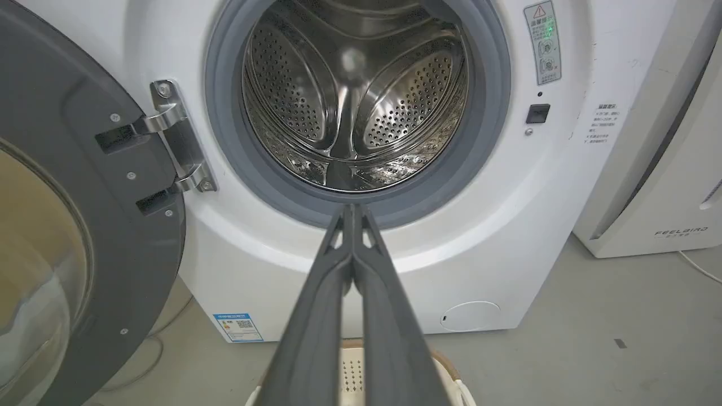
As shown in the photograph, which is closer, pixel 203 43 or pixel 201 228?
pixel 203 43

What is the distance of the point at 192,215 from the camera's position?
1.212ft

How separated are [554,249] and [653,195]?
1.210 ft

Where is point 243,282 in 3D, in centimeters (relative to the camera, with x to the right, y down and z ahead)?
(-18.8, 14.1, 45.3)

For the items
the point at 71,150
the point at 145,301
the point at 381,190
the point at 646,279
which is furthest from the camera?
the point at 646,279

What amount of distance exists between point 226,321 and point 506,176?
1.790 feet

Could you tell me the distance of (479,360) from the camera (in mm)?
541

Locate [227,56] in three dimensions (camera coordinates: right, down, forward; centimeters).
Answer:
(-13.1, -14.2, 27.2)

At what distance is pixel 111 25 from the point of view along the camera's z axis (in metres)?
0.24

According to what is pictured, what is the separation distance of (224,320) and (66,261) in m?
0.34

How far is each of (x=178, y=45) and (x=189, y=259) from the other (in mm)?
302

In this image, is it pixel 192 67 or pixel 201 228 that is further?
pixel 201 228

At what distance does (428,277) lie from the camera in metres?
0.45

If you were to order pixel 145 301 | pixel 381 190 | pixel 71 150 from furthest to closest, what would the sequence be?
pixel 381 190, pixel 145 301, pixel 71 150

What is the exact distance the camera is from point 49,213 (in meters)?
0.22

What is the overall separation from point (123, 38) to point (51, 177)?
0.463ft

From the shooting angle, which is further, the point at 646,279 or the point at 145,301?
the point at 646,279

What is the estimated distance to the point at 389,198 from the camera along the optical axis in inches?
17.27

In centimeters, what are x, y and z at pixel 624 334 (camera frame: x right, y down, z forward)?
(56.8, 29.2, 55.2)

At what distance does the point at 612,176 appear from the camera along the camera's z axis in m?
0.62

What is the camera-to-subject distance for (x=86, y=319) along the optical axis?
28.0 cm

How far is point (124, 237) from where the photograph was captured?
0.28 metres

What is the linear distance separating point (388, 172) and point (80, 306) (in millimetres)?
420
